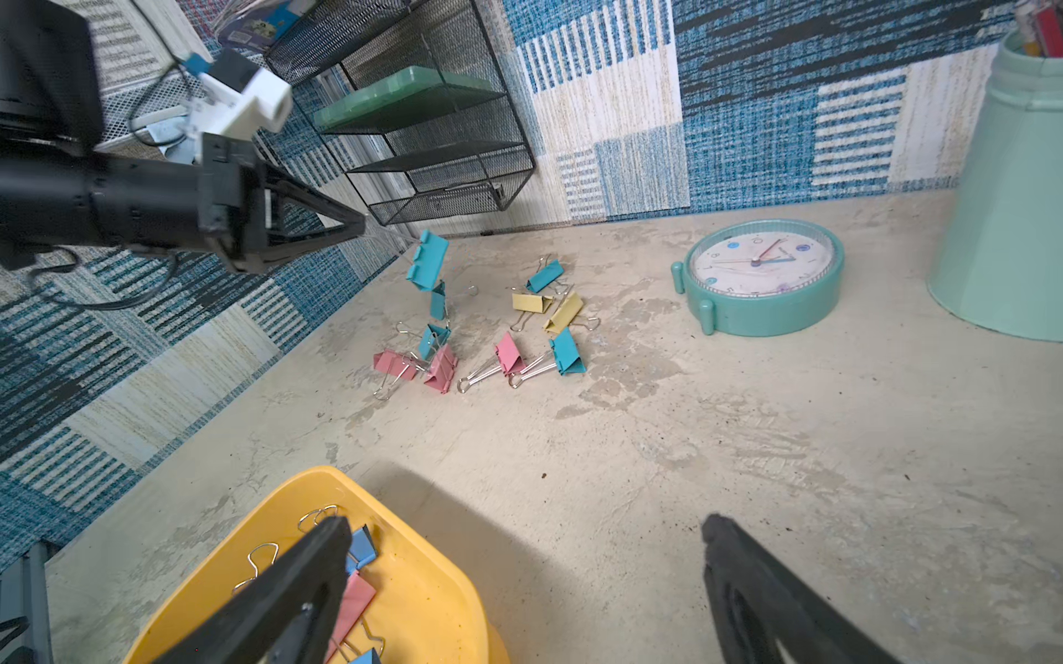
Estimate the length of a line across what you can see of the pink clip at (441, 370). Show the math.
True size ≈ 4.7 cm
Edges: (435, 388), (450, 349)
Size in the image = √((450 - 435)² + (388 - 349)²) = 42 px
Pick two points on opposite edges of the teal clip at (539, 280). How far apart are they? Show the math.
True size ≈ 5.6 cm
Edges: (528, 289), (560, 265)
Size in the image = √((560 - 528)² + (289 - 265)²) = 40 px
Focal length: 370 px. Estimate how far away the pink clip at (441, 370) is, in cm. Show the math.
Distance from the camera = focal length · true size / size in the image = 370 · 4.7 / 42 = 41.4 cm
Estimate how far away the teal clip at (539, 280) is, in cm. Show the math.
Distance from the camera = focal length · true size / size in the image = 370 · 5.6 / 40 = 51.8 cm
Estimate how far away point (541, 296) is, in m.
0.507
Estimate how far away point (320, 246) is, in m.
0.303
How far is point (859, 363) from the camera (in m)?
0.278
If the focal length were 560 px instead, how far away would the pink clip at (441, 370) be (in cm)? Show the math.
Distance from the camera = focal length · true size / size in the image = 560 · 4.7 / 42 = 62.7 cm
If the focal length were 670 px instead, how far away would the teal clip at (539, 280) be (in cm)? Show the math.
Distance from the camera = focal length · true size / size in the image = 670 · 5.6 / 40 = 93.8 cm
